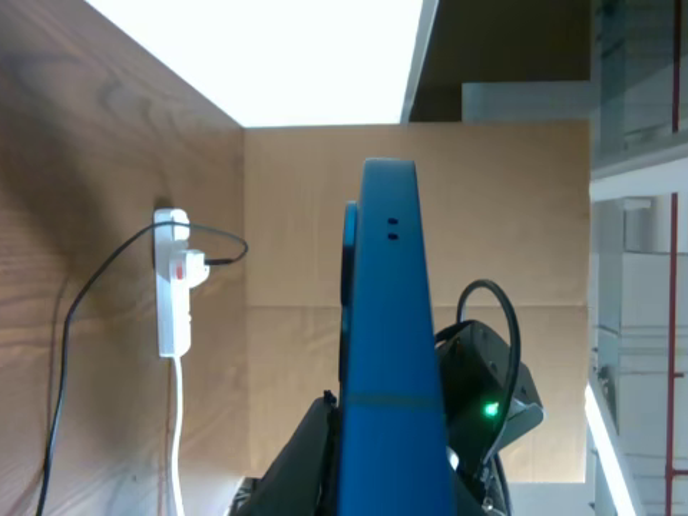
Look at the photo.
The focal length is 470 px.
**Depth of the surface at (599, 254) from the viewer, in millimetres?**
3178 millimetres.

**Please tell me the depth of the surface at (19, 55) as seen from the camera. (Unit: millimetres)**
407 millimetres.

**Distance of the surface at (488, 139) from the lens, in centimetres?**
98 centimetres.

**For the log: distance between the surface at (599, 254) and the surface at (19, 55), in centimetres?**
347 centimetres.

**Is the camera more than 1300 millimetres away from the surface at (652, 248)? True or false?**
True.

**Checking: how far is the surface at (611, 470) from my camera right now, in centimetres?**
268 centimetres.

